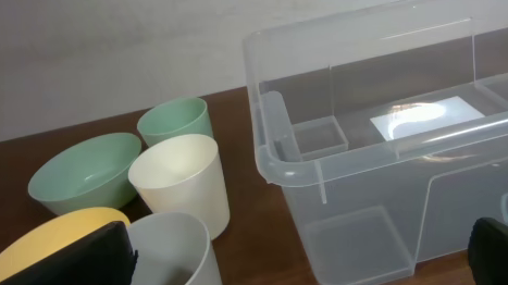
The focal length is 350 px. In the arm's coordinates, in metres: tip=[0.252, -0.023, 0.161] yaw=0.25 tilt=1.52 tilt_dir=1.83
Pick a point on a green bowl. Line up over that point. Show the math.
Green bowl: pixel (79, 182)
Spot straight below the gripper: below the picture
Gap right in the picture ~ -0.306 m
Gap up in the picture ~ 0.271 m
Picture right, in the arm's axes = (cos(yaw), sin(yaw)) = (cos(0.25), sin(0.25)) = (0.969, 0.247)
Picture up, in the arm's axes = (-sin(yaw), cos(yaw)) = (-0.247, 0.969)
Move = gap right * picture right + gap up * picture up = -0.306 * (0.969, 0.247) + 0.271 * (-0.247, 0.969) = (-0.363, 0.187) m
New position = tip + move = (0.252, -0.023) + (-0.363, 0.187) = (-0.111, 0.164) m
Length of the move = sqrt((-0.363)**2 + 0.187**2) = 0.408 m
Lined up before moving (within 0.02 m)? 0.408 >= 0.02, so no
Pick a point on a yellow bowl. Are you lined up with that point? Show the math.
Yellow bowl: pixel (77, 223)
Spot straight below the gripper: below the picture
Gap right in the picture ~ -0.226 m
Gap up in the picture ~ 0.160 m
Picture right, in the arm's axes = (cos(yaw), sin(yaw)) = (cos(0.25), sin(0.25)) = (0.969, 0.247)
Picture up, in the arm's axes = (-sin(yaw), cos(yaw)) = (-0.247, 0.969)
Move = gap right * picture right + gap up * picture up = -0.226 * (0.969, 0.247) + 0.160 * (-0.247, 0.969) = (-0.259, 0.099) m
New position = tip + move = (0.252, -0.023) + (-0.259, 0.099) = (-0.007, 0.076) m
Length of the move = sqrt((-0.259)**2 + 0.099**2) = 0.277 m
Lined up (within 0.02 m)? 0.277 >= 0.02, so no
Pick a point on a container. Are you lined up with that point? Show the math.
Container: pixel (445, 111)
Spot straight below the gripper: below the picture
Gap right in the picture ~ 0.155 m
Gap up in the picture ~ 0.326 m
Picture right, in the arm's axes = (cos(yaw), sin(yaw)) = (cos(0.25), sin(0.25)) = (0.969, 0.247)
Picture up, in the arm's axes = (-sin(yaw), cos(yaw)) = (-0.247, 0.969)
Move = gap right * picture right + gap up * picture up = 0.155 * (0.969, 0.247) + 0.326 * (-0.247, 0.969) = (0.070, 0.354) m
New position = tip + move = (0.252, -0.023) + (0.070, 0.354) = (0.322, 0.331) m
Length of the move = sqrt(0.070**2 + 0.354**2) = 0.361 m
Lined up (within 0.02 m)? 0.361 >= 0.02, so no
